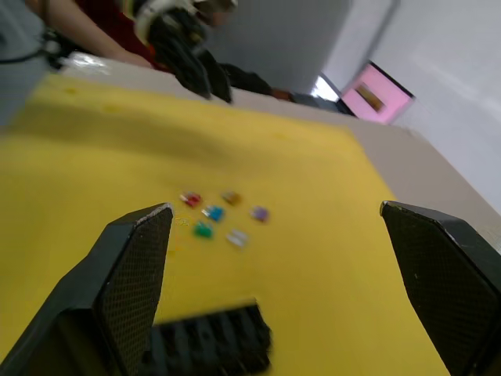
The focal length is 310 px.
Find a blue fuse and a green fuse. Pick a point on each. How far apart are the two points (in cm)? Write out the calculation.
Blue fuse: at (214, 213), depth ≈ 32.3 cm
Green fuse: at (202, 229), depth ≈ 30.2 cm
Gap in the image plane ≈ 1.7 cm
Depth gap = 32.3 − 30.2 = 2.1 cm
Total distance = √(gap in the image plane² + depth gap²) = √(1.7² + 2.1²) = 2.7 cm
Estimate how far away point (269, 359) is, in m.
0.234
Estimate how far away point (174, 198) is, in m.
0.327
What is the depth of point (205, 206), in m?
0.332
